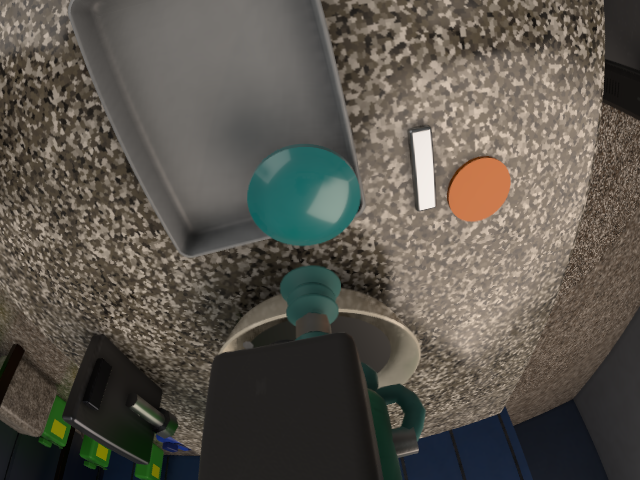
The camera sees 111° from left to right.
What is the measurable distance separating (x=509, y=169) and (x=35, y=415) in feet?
9.924

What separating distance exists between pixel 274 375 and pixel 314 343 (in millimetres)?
10

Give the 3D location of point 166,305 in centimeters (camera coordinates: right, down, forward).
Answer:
(-15.4, 6.6, 30.3)

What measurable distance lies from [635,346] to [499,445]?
5.608ft

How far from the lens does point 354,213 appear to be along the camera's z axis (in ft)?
0.646

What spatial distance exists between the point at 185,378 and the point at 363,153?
0.361 metres

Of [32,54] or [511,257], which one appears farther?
[511,257]

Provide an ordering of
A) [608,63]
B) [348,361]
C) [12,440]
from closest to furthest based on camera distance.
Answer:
[348,361]
[608,63]
[12,440]

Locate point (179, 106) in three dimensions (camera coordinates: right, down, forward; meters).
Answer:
(-0.092, -0.088, 0.191)

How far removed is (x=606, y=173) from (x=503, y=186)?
157.5cm

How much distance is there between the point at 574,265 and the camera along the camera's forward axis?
5.001ft

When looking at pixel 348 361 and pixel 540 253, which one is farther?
pixel 540 253

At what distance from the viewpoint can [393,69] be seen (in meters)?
0.192

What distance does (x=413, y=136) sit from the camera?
8.42 inches

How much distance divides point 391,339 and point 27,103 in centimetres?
39.5

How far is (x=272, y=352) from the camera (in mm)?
64

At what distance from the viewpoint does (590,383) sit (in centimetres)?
284.7

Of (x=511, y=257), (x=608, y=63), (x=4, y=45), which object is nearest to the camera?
(x=4, y=45)

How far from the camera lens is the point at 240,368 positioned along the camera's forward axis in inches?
2.45

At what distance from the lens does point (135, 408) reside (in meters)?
0.318

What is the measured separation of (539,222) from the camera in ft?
0.911

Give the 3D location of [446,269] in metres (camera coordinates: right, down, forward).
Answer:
(0.122, 0.029, 0.302)

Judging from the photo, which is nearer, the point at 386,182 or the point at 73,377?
the point at 386,182
